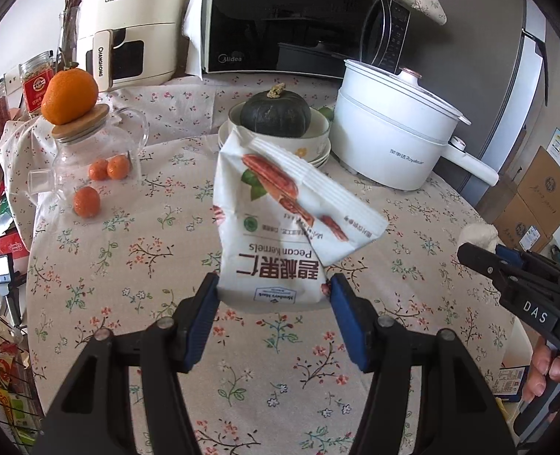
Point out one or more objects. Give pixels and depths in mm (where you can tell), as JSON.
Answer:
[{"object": "floral tablecloth", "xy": [143, 269], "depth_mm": 201}, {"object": "orange", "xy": [70, 96]}, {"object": "glass teapot", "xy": [89, 155]}, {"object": "tissue wad", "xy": [477, 234]}, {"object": "white pecan-kernel snack bag", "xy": [280, 225], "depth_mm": 106}]

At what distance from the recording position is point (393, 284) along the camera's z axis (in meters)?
0.235

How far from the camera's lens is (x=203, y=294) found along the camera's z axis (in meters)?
0.091

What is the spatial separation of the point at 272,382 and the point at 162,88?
1.498ft

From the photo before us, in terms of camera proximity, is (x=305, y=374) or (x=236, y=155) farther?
(x=305, y=374)

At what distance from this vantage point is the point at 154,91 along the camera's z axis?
30.9cm

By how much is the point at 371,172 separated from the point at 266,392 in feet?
1.095

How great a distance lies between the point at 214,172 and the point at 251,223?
0.239 metres

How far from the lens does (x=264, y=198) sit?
4.01 inches

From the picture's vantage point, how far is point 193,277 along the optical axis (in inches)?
8.19

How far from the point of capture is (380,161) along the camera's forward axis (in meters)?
0.319

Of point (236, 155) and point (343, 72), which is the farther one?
point (343, 72)

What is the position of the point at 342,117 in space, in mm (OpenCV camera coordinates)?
(104, -182, 334)

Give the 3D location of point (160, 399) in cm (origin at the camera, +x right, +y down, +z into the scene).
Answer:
(-3.1, 4.5, 4.0)

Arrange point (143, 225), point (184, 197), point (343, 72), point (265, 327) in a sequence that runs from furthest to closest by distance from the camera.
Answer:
1. point (343, 72)
2. point (184, 197)
3. point (143, 225)
4. point (265, 327)

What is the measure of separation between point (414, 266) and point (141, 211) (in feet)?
1.172

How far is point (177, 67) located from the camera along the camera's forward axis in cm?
37.4

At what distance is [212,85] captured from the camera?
0.343 meters
